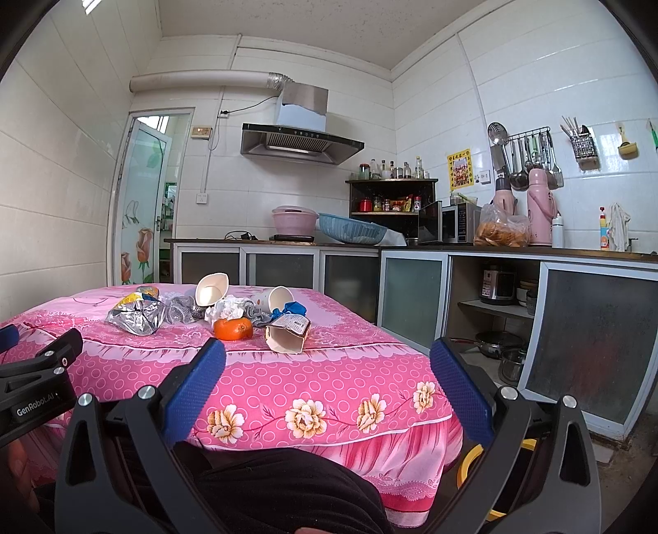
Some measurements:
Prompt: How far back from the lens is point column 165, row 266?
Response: 2.29 meters

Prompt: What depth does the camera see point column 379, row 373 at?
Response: 0.31 meters

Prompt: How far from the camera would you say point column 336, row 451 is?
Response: 0.25 meters

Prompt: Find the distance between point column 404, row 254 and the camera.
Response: 1.51 meters

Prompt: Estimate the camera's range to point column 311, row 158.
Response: 2.08 meters

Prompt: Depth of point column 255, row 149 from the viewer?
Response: 1.88 meters

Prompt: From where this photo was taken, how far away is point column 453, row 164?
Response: 1.73 meters

